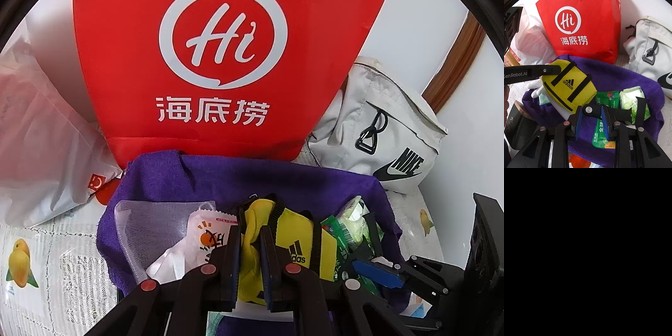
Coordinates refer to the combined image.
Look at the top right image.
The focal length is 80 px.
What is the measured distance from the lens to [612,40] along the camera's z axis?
160 millimetres

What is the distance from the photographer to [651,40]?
120mm

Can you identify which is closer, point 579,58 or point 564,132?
point 564,132

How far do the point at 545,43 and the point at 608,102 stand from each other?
31.2cm

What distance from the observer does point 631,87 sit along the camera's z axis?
0.579 feet

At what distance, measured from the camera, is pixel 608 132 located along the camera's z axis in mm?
65

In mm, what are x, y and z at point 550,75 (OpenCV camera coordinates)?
(-70, -17, 136)

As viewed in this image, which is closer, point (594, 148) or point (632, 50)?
point (594, 148)

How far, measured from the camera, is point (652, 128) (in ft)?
0.311

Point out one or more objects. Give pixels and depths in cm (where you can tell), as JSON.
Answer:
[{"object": "green snack packet", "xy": [602, 132]}, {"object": "grey Nike bag", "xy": [661, 62]}, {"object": "purple towel", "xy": [622, 80], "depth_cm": 19.0}, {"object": "pale green wipes pack", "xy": [630, 98], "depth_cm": 14.2}, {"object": "white glove", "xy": [538, 83], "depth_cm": 18.0}]

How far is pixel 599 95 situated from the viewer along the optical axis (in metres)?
0.186

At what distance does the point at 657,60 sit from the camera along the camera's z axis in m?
0.123

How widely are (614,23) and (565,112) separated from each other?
216mm

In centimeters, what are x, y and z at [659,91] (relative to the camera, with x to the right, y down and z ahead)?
(16.6, 1.4, 13.0)

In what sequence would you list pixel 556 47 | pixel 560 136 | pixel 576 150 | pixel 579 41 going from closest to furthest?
1. pixel 560 136
2. pixel 576 150
3. pixel 579 41
4. pixel 556 47

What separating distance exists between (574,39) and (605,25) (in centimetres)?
9.4

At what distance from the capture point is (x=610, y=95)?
0.173m

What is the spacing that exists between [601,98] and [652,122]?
12.7cm
